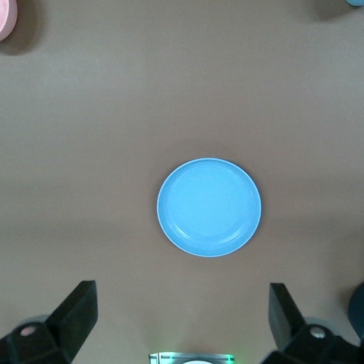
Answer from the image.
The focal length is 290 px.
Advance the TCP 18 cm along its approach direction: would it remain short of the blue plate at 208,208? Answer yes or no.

yes

